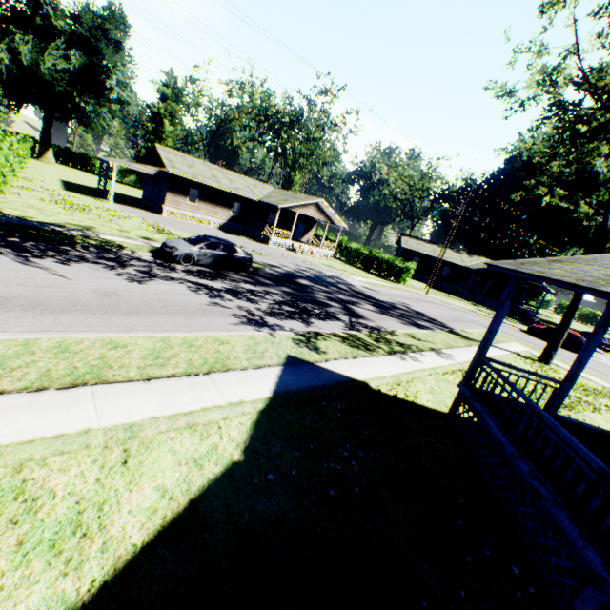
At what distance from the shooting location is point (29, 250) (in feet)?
37.6

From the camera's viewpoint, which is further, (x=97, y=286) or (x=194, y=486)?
(x=97, y=286)

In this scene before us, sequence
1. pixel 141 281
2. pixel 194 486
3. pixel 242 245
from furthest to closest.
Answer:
pixel 242 245
pixel 141 281
pixel 194 486

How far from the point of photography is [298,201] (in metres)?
34.2

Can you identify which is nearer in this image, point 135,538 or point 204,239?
point 135,538

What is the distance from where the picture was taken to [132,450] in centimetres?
479

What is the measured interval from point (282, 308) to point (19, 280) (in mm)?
9005

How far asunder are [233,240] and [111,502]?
28.0 meters

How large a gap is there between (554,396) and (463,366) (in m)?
5.31

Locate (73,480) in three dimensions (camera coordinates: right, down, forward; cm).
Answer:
(-311, 236, 410)

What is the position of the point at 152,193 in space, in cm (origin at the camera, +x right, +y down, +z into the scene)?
(-1716, -1254, 3444)

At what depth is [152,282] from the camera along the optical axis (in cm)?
1215

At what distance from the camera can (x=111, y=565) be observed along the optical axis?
11.0 ft

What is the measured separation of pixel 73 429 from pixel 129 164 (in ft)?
100

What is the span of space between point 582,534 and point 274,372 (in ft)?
20.8

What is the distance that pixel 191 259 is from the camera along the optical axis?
15953mm

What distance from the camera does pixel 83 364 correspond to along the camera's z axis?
618 cm

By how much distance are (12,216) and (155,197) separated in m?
20.1

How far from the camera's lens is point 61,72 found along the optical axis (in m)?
42.0

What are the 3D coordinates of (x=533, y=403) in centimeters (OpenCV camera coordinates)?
(457, 198, 611)

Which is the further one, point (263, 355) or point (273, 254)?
point (273, 254)

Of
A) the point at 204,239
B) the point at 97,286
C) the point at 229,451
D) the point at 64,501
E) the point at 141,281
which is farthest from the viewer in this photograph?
the point at 204,239

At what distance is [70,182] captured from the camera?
3469 cm
